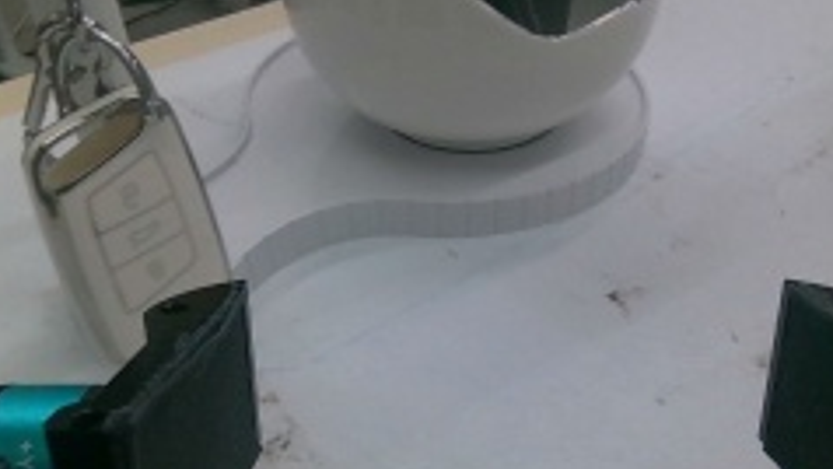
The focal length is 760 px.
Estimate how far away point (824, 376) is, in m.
0.09
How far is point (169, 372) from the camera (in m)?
0.08
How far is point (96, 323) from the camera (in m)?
0.21
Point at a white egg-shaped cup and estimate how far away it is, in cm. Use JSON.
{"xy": [442, 68], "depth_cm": 23.5}
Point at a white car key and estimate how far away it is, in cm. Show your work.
Location: (127, 222)
Opposite edges: (40, 217), (192, 154)
Span in pixels = √((192 - 40)² + (217 - 154)²) = 165 px
Physical span ≈ 4.4 cm
Depth = focal length · physical span / span in pixels = 760 · 4.4 / 165 = 20.3 cm
